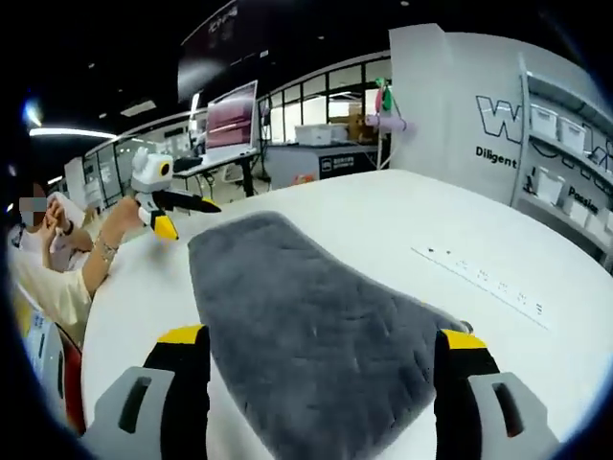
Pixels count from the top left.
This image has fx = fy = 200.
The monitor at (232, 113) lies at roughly fifty-eight centimetres from the camera.
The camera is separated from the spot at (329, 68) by three hundred eighteen centimetres.
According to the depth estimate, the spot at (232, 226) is thirty-three centimetres from the camera.
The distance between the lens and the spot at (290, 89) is four hundred forty-five centimetres.
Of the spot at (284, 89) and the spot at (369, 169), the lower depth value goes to the spot at (369, 169).
